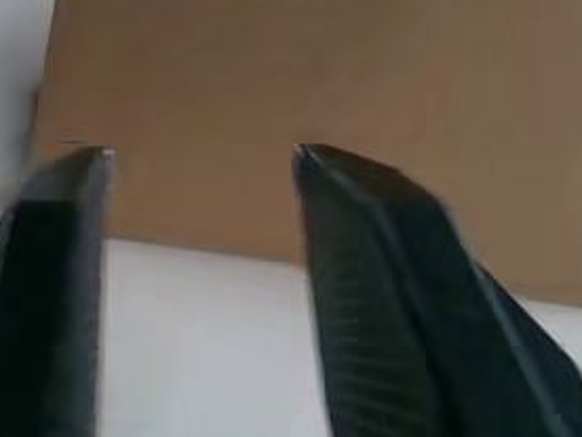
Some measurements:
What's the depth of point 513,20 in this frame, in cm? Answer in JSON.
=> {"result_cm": 21.6}
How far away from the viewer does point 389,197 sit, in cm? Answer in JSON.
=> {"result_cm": 7.8}
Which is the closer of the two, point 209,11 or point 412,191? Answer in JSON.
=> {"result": "point 412,191"}
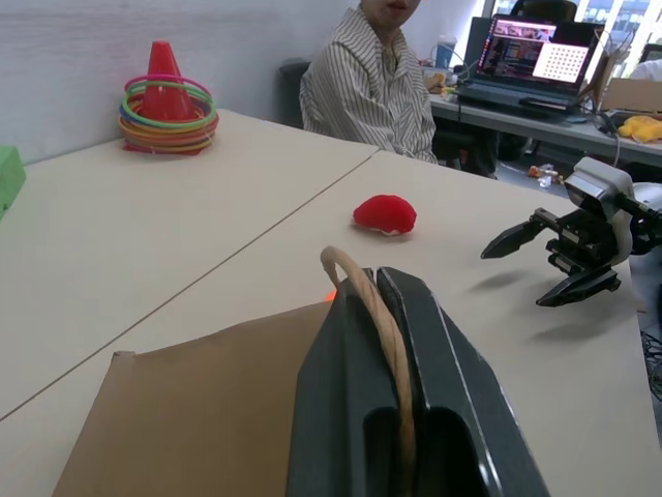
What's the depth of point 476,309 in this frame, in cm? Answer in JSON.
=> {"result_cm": 40.5}
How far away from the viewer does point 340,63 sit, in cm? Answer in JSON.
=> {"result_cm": 104.7}
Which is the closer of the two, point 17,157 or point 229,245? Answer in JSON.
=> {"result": "point 229,245"}
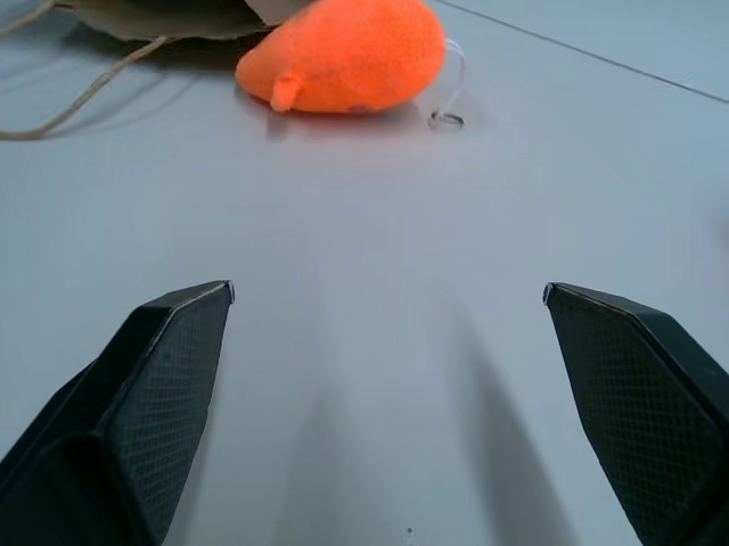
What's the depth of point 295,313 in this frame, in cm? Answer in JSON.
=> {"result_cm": 14.2}
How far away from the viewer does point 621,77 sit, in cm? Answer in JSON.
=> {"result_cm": 27.9}
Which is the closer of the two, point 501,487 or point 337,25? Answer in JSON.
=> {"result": "point 501,487"}
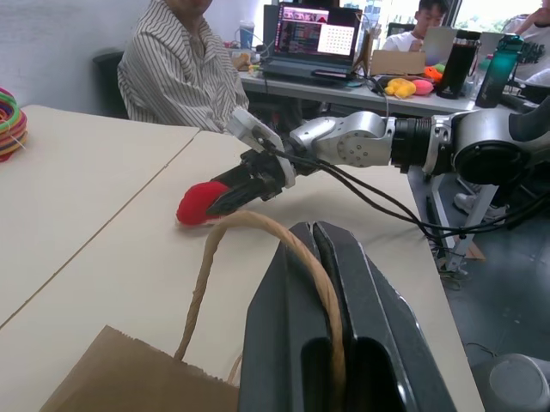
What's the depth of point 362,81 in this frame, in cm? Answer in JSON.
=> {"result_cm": 134.8}
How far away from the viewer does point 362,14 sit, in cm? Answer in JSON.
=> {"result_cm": 134.3}
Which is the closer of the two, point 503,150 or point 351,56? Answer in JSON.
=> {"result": "point 503,150"}
